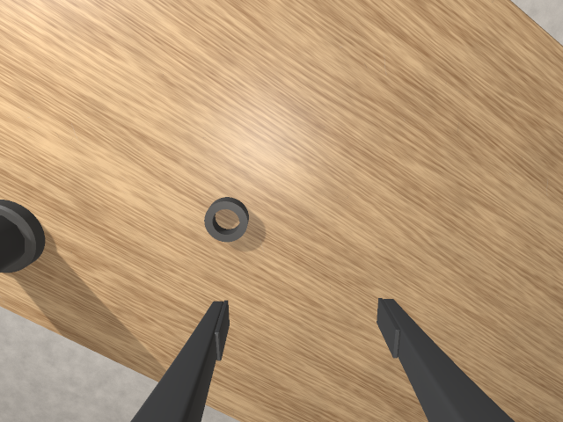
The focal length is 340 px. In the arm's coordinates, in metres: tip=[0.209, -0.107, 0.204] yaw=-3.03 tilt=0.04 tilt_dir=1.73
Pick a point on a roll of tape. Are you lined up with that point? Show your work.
Roll of tape: at (220, 230)
Spot straight below the gripper: (287, 182)
Offset right in the image ≈ -0.082 m
Offset up in the image ≈ -0.057 m
Image right, in the arm's axes = (cos(yaw), sin(yaw)) = (cos(-3.03), sin(-3.03)) = (-0.994, -0.111)
Image up, in the arm's axes = (-sin(yaw), cos(yaw)) = (0.111, -0.994)
Move = offset right × image right + offset up × image up = -0.082 × (-0.994, -0.111) + (-0.057) × (0.111, -0.994) = (0.075, 0.066) m
New position = tip + move = (0.209, -0.107) + (0.075, 0.066) = (0.284, -0.041) m
Distance to move = √(0.075² + 0.066²) = 0.100 m
Lined up (within 0.02 m)? 0.100 ≥ 0.02, so no
